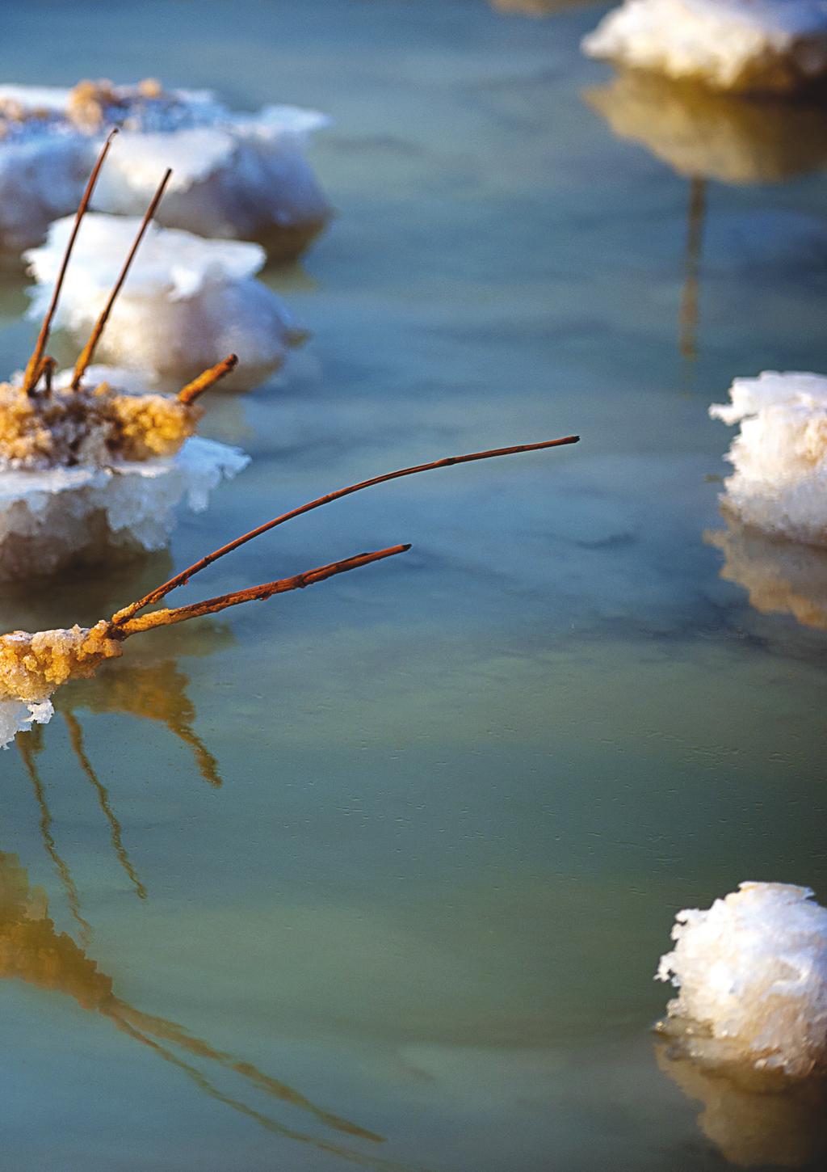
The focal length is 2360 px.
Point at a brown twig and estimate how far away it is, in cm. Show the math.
Pixel: (319, 503)
Edge pixels: (115, 615), (579, 436)
Apparent span = sqrt((579 - 115)^2 + (615 - 436)^2) = 497 px
Real span: about 23.1 cm
Depth = focal length * real span / apparent span = 2360 * 23.1 / 497 = 109.7 cm
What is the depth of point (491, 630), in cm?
131.0
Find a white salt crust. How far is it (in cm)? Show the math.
Pixel: (168, 299)
Edge pixels: (25, 255), (304, 339)
Apparent span = sqrt((304 - 25)^2 + (339 - 255)^2) = 291 px
Real span: about 19.7 cm
Depth = focal length * real span / apparent span = 2360 * 19.7 / 291 = 159.8 cm
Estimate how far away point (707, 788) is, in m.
1.192
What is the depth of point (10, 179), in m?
1.810
